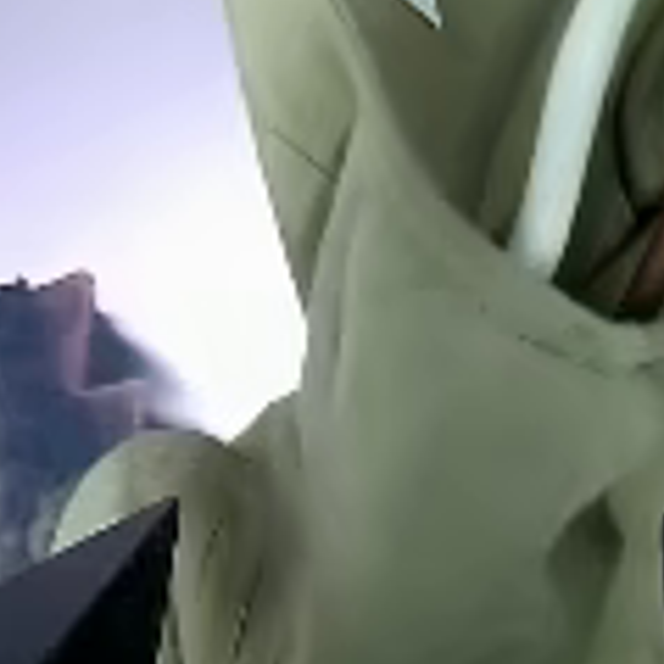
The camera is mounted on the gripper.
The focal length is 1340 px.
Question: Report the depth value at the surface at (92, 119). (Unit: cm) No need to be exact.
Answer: 33 centimeters.

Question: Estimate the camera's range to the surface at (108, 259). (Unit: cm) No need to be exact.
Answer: 32 centimeters.

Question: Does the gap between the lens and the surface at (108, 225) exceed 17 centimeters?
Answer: Yes.

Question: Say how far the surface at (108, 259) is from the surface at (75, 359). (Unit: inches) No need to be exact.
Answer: 1 inch.

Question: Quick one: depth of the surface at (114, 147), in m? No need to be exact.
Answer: 0.33 meters.

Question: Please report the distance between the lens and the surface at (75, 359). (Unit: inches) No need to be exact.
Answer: 12 inches.

